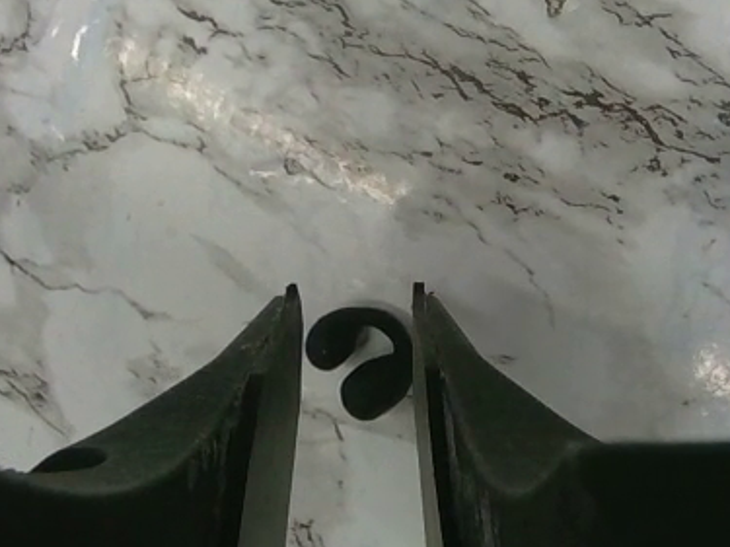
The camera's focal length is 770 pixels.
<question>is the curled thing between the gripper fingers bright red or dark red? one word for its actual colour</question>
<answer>black</answer>
<question>So how far away from us is the spot at 376,390 in this picture?</question>
<answer>7.4in</answer>
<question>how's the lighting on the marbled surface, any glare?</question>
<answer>yes, there are bright shiny reflections on parts of the surface, including the upper left and right edge.</answer>
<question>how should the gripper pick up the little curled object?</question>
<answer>keep it centered between the two fingers and close them gently on its outer sides.</answer>
